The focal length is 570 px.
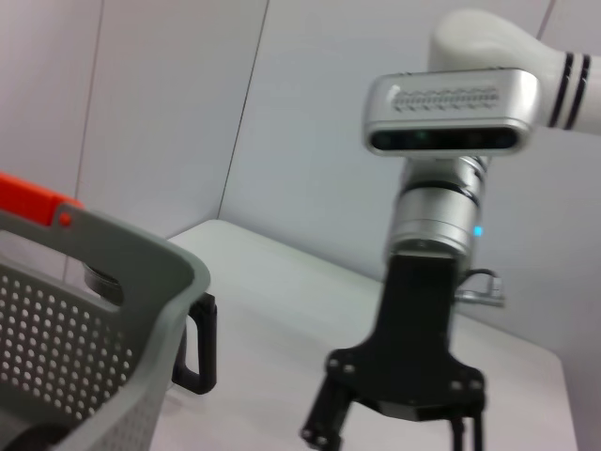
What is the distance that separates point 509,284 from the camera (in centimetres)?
86.1

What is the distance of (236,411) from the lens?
21.15 inches

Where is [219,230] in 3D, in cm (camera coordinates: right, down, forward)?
(-12.3, 0.2, 93.4)

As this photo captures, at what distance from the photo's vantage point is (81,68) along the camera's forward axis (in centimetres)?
55.9

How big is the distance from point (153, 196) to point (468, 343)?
1.569 feet

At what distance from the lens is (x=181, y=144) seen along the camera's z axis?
0.793 meters

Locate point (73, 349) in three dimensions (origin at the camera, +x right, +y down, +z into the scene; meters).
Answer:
(-0.160, 0.087, 0.418)

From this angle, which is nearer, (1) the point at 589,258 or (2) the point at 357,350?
(2) the point at 357,350

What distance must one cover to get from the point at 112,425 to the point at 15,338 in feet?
0.685

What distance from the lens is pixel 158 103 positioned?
0.705 metres

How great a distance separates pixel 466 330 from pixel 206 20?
563mm

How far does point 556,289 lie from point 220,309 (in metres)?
0.491

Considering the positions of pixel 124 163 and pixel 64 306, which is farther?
pixel 124 163

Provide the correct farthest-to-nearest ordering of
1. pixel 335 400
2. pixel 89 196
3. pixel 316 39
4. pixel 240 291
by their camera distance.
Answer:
pixel 316 39 → pixel 240 291 → pixel 89 196 → pixel 335 400

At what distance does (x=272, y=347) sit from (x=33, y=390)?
0.278 metres

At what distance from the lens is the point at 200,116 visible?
815mm

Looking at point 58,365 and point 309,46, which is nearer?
point 58,365

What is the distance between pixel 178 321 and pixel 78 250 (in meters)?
0.126

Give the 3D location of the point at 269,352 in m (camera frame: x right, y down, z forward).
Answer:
(-0.028, 0.138, 0.642)

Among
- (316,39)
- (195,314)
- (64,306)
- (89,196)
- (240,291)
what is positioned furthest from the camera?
(316,39)

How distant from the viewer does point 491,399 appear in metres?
0.682

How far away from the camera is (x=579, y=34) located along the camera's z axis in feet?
2.457

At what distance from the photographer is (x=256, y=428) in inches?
20.58
